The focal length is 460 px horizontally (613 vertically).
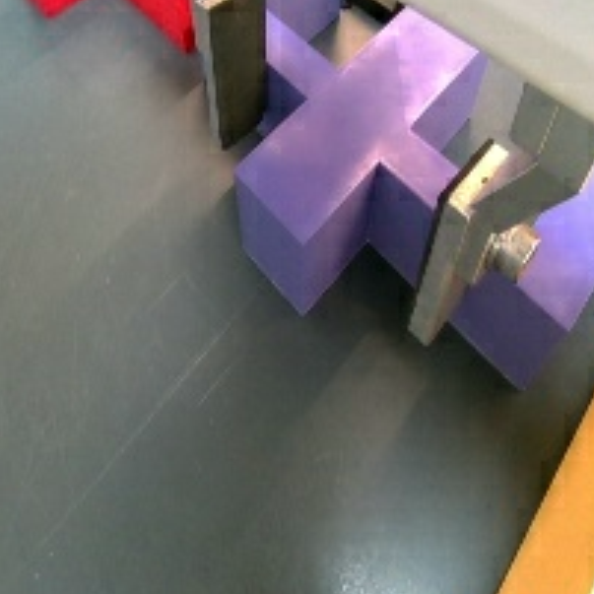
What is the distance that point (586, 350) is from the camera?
0.489ft

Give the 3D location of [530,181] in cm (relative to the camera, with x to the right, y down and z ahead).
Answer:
(4.8, -1.8, 9.4)

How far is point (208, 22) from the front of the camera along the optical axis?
0.143 metres

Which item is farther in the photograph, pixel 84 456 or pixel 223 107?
pixel 223 107

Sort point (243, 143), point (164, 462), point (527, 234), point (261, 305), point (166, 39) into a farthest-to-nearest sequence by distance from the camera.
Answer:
point (166, 39)
point (243, 143)
point (261, 305)
point (164, 462)
point (527, 234)

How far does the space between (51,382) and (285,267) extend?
0.257 ft

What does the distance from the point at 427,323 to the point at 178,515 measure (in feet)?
0.269

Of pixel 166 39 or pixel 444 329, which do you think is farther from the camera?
pixel 166 39

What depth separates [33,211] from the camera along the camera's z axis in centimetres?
17.2

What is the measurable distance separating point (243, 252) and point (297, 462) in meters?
0.059

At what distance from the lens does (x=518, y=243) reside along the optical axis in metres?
0.113

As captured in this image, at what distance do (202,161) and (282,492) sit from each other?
0.333ft

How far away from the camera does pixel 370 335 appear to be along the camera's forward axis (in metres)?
0.151

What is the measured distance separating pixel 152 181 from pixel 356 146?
0.267 feet

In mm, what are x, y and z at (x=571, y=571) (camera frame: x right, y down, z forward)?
(51, 38, 85)

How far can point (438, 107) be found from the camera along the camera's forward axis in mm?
158

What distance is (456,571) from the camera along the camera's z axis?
0.404ft

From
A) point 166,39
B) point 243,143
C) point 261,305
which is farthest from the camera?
point 166,39

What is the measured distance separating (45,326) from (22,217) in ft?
0.130

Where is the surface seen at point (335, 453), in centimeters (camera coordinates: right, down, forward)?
(1.1, 3.5, 13.6)

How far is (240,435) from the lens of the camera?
0.138 meters

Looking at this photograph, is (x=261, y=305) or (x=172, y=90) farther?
(x=172, y=90)

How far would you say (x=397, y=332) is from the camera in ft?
0.497
